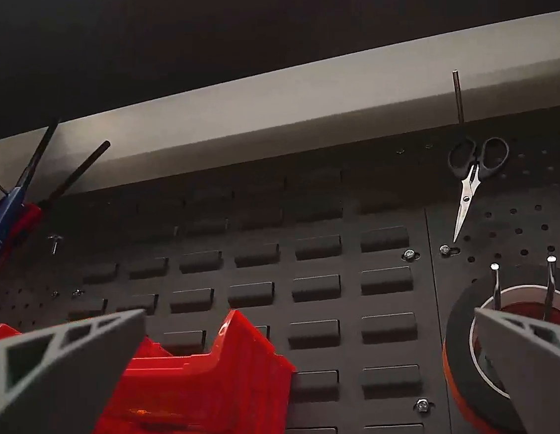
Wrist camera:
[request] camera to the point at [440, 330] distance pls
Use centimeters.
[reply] Around 43.3 cm.
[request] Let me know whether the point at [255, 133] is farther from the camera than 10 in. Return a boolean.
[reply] true
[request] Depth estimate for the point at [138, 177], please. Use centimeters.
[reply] It's 92.3 cm away.
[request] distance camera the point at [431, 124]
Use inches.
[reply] Looks like 29.5 in.
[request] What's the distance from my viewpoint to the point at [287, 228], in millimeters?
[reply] Estimated at 568 mm.
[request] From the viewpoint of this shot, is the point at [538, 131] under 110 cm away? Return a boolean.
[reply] true
